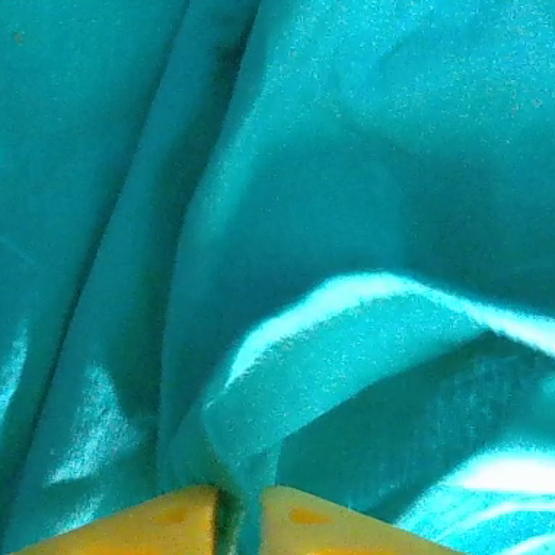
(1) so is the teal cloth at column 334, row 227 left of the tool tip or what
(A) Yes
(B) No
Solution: B
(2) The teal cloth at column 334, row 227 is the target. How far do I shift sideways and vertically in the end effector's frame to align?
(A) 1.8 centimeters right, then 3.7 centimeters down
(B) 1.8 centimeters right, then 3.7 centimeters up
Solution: B
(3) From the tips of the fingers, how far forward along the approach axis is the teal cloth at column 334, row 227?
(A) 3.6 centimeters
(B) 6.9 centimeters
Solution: A
